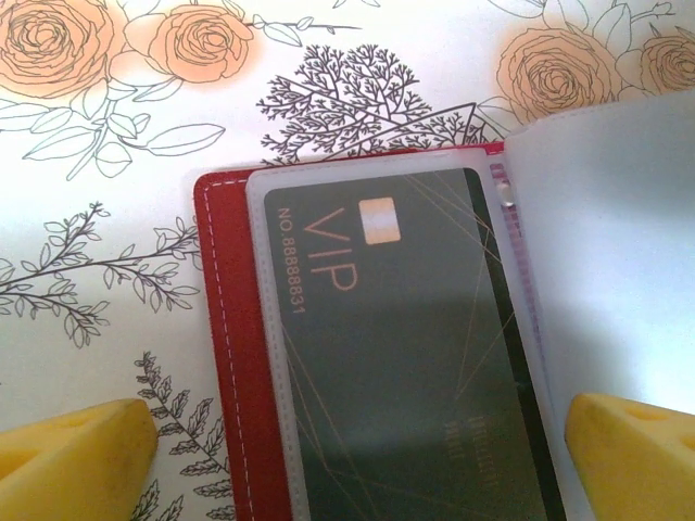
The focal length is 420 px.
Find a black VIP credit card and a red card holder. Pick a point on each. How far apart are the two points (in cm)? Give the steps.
Black VIP credit card: at (414, 401), depth ~ 9.2 cm
Red card holder: at (254, 442), depth ~ 9.1 cm
Difference in the image plane ~ 3.6 cm
Depth difference = 9.2 - 9.1 = 0.1 cm
Total distance = sqrt(difference in the image plane**2 + depth difference**2) = sqrt(3.6**2 + 0.1**2) = 3.6 cm
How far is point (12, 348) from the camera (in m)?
0.097
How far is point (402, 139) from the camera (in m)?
0.118
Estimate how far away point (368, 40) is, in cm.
12.4
